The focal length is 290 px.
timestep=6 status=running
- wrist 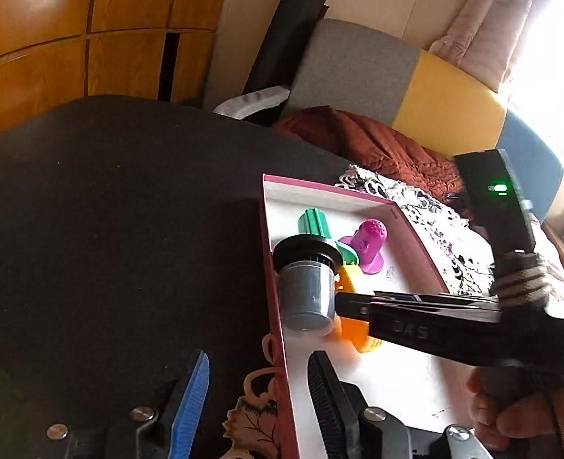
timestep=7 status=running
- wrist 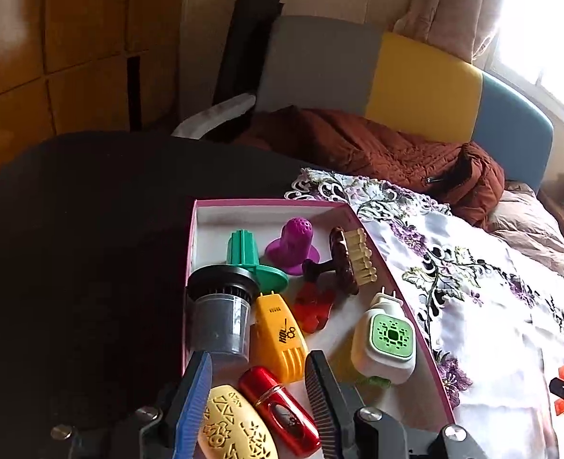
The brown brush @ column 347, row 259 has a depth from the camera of 247 mm.
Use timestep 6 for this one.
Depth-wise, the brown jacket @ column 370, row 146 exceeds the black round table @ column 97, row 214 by 467 mm.
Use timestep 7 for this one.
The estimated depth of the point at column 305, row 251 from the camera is 289 mm.
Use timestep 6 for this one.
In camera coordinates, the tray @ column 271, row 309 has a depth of 208 mm.
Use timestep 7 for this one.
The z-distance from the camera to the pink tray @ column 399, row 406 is 190 mm.
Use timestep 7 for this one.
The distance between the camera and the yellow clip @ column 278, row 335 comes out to 196 mm.
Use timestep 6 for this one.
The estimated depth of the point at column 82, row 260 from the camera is 217 mm.
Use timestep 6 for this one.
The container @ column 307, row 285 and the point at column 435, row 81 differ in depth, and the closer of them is the container @ column 307, row 285.
